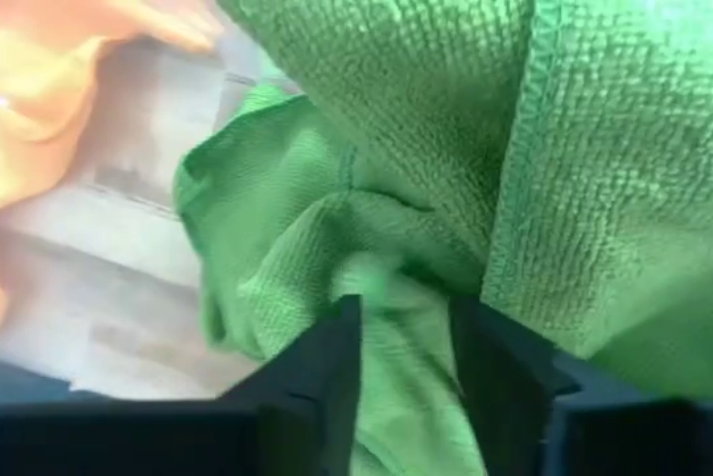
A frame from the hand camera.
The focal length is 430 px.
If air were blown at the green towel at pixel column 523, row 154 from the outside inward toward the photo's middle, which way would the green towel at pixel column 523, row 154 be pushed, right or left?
Left.

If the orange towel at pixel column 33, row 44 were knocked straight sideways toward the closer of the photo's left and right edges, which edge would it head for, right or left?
Left.

